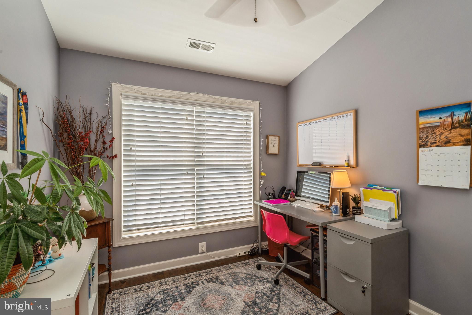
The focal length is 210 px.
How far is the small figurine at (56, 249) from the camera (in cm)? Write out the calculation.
Endpoints: (54, 236), (55, 258)
Real size ≈ 13.5 cm
Apparent size = √((55 - 54)² + (258 - 236)²) = 22 px
Depth = focal length · real size / apparent size = 210 · 13.5 / 22 = 128.9 cm
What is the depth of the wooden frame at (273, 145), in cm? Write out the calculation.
Endpoints: (272, 135), (272, 154)
Real size ≈ 29.2 cm
Apparent size = 154 - 135 = 19 px
Depth = focal length · real size / apparent size = 210 · 29.2 / 19 = 322.7 cm
